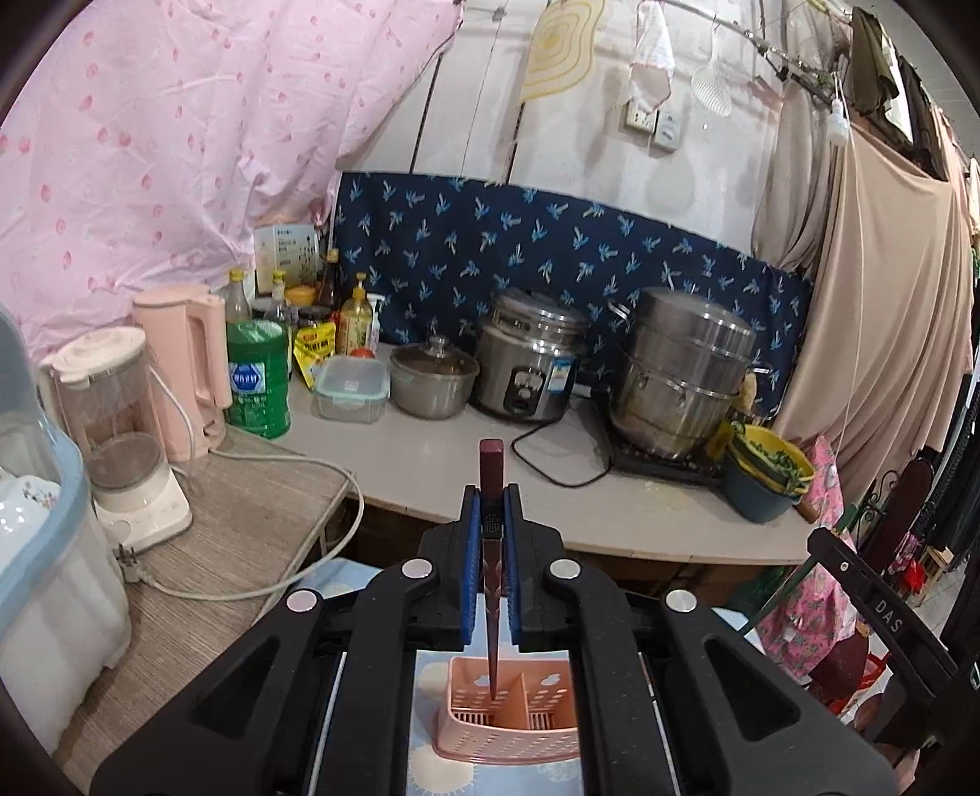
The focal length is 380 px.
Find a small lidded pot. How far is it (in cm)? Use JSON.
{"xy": [434, 378], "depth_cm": 72.4}
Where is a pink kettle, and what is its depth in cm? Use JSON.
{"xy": [184, 367], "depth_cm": 37.9}
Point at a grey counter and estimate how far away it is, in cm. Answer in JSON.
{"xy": [429, 452], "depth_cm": 66.0}
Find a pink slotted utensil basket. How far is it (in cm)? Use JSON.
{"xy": [511, 717], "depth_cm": 23.8}
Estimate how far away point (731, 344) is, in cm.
60.1
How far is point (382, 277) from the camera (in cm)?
102.1
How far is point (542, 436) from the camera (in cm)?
80.5
